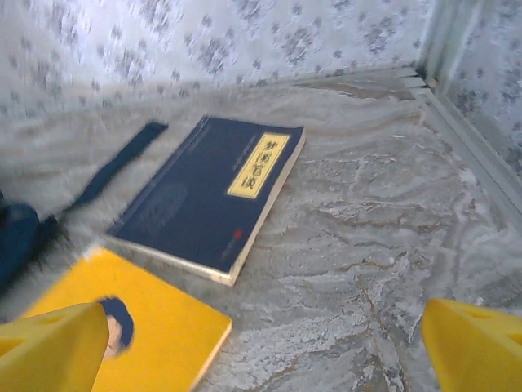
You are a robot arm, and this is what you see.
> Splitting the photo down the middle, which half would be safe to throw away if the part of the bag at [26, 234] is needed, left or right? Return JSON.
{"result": "right"}
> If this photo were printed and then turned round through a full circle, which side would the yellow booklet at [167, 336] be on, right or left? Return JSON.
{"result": "left"}
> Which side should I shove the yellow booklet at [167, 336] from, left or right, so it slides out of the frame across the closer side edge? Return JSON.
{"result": "right"}
